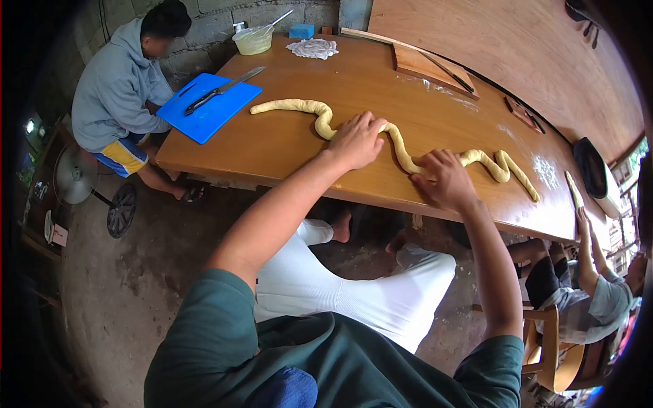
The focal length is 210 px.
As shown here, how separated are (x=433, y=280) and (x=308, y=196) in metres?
0.47

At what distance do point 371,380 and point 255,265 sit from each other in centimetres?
23.4

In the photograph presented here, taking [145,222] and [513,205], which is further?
[145,222]

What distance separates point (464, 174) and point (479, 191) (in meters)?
0.15

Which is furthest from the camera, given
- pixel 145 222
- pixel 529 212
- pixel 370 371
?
pixel 145 222

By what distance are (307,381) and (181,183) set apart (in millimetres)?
1549

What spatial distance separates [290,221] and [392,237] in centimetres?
88.2

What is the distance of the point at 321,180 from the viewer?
0.36 meters

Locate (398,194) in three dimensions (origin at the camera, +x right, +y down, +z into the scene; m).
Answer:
(0.130, -0.021, 0.418)

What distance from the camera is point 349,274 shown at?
3.705ft

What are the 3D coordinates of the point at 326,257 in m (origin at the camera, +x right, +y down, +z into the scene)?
(-0.052, 0.297, 1.157)

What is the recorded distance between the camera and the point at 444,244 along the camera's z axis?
1.22 meters

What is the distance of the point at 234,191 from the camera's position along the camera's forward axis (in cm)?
127.6

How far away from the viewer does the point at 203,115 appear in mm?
456

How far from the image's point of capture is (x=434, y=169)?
383 millimetres

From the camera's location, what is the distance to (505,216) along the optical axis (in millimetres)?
430

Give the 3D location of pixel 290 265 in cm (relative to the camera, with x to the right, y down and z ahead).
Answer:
(-12.6, 16.9, 55.9)

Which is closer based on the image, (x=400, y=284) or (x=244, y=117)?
(x=244, y=117)

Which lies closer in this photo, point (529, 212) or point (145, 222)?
point (529, 212)

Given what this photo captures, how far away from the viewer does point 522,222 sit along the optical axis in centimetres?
42.4

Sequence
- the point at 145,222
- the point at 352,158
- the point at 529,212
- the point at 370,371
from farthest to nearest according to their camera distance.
1. the point at 145,222
2. the point at 529,212
3. the point at 352,158
4. the point at 370,371

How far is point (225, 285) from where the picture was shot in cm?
21.6

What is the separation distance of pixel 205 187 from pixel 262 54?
38.90 inches
